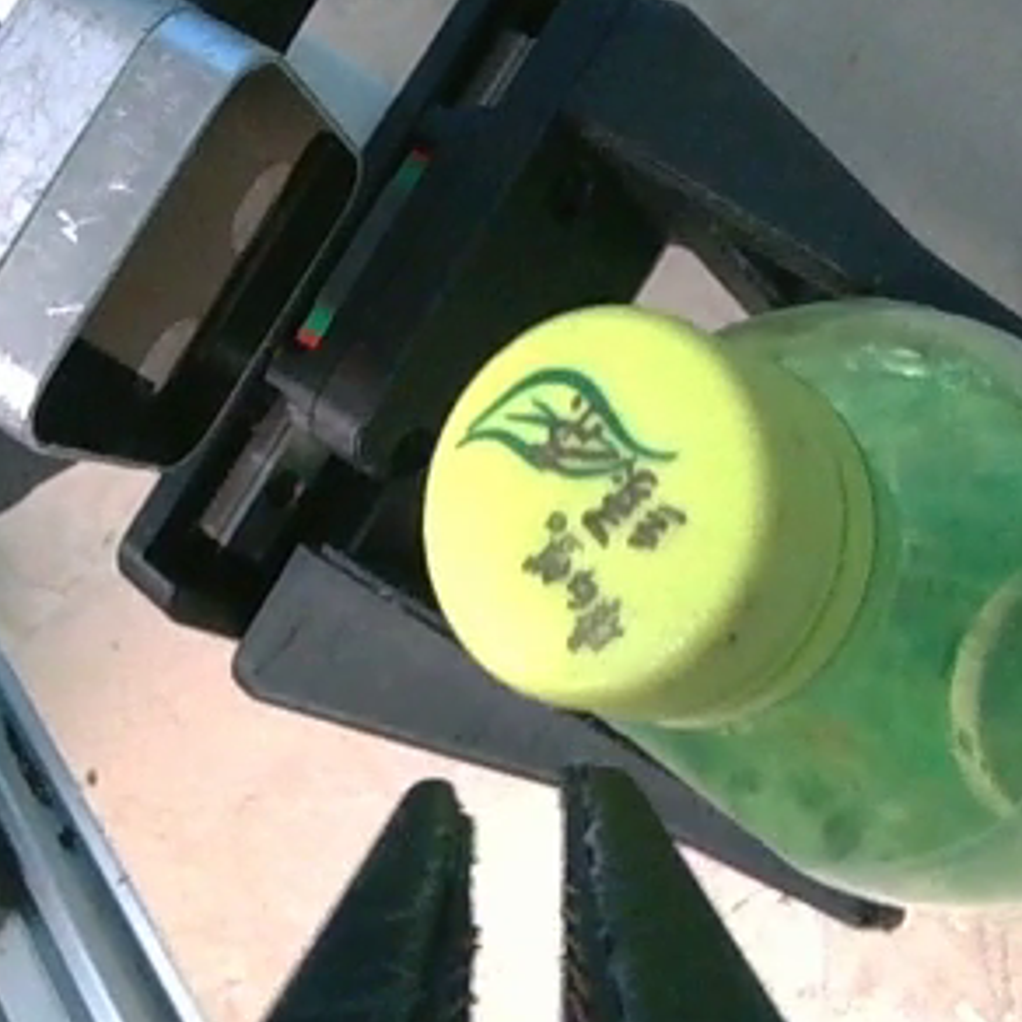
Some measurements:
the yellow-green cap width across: 3.3cm
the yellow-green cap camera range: 9.5cm
